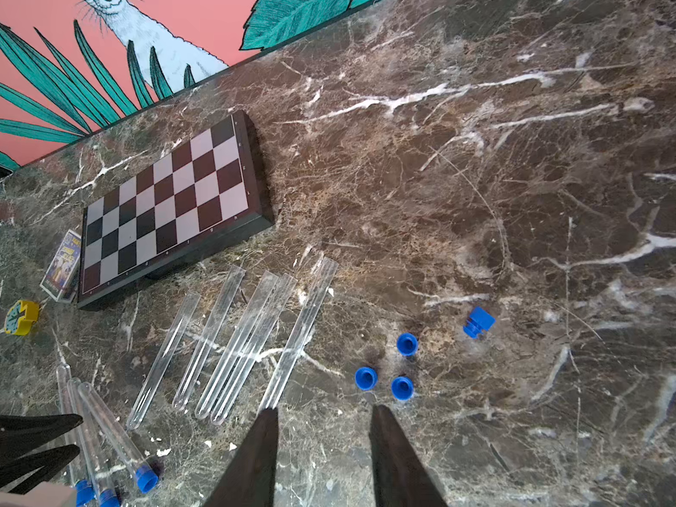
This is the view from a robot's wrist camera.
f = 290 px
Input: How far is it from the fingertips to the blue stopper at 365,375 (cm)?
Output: It's 14.8 centimetres.
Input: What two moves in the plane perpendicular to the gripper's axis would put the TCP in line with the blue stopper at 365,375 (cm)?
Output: It's 3.5 centimetres to the right and 9.7 centimetres down.
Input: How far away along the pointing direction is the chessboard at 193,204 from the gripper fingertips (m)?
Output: That'd be 0.261 metres.
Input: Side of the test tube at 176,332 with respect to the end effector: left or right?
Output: My answer: left.
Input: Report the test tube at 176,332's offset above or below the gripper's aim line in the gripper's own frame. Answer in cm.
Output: The up/down move of the end effector in its own frame that lines it up with the test tube at 176,332 is 13.4 centimetres down.
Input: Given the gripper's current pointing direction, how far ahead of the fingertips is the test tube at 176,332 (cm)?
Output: 19.8 centimetres in the pointing direction.
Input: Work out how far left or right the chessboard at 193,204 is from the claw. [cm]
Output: Looks like 15.0 centimetres to the left.
